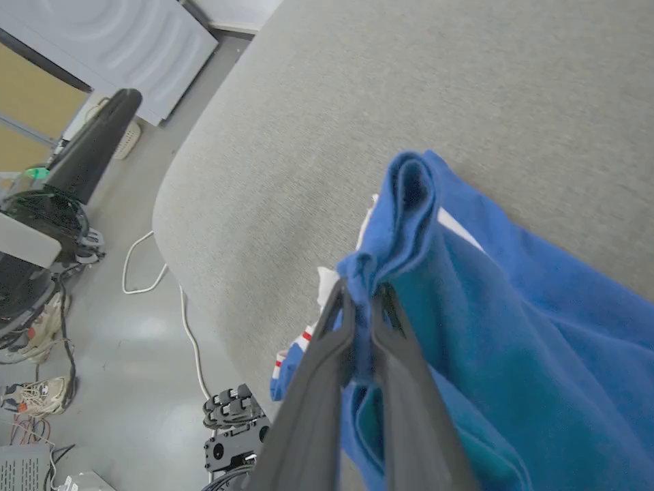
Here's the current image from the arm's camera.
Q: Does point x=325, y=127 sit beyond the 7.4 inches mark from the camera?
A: yes
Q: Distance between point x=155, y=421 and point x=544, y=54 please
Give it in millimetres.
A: roughly 1374 millimetres
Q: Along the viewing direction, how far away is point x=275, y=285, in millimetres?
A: roughly 304 millimetres
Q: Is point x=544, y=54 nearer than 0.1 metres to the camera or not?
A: no
